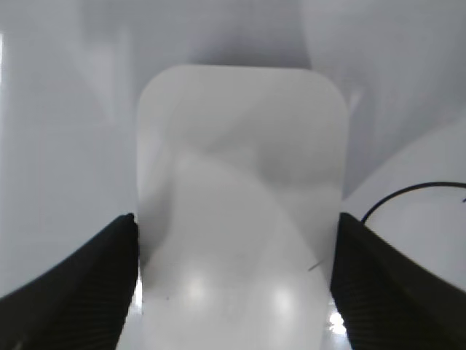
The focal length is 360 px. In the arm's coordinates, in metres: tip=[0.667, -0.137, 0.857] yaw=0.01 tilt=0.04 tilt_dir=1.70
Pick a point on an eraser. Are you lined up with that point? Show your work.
Eraser: pixel (240, 205)
Spot straight below the gripper: (231, 236)
Offset right in the image ≈ 0.002 m
Offset up in the image ≈ 0.014 m
Image right, in the arm's axes = (cos(yaw), sin(yaw)) = (cos(0.01), sin(0.01)) = (1.000, 0.010)
Image up, in the arm's axes = (-sin(yaw), cos(yaw)) = (-0.010, 1.000)
Move = offset right · image right + offset up · image up = 0.002 · (1.000, 0.010) + 0.014 · (-0.010, 1.000) = (0.002, 0.014) m
Goal = tip + move = (0.667, -0.137) + (0.002, 0.014) = (0.669, -0.123) m
Distance to move = √(0.002² + 0.014²) = 0.014 m
Lined up (within 0.02 m)? 0.014 < 0.02, so yes
